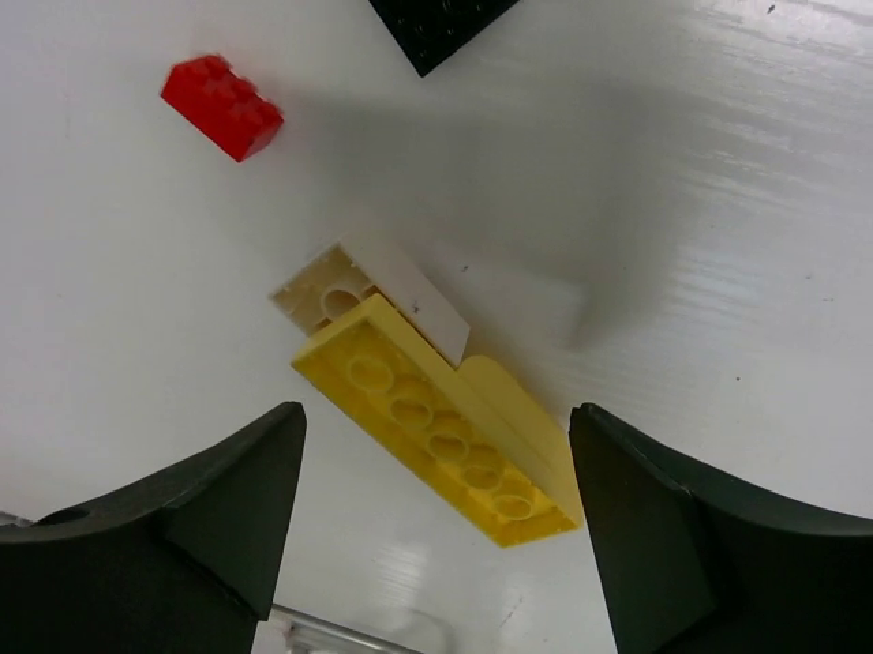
The TCP must translate sideways to align with the yellow brick at pixel (374, 367), by 1.6 cm left.
The camera is separated from the black studded plate at pixel (431, 27) by 11.8 cm.
Counting only the direction the gripper points, the yellow brick at pixel (374, 367) is ahead of the jaw tips by 0.5 cm.
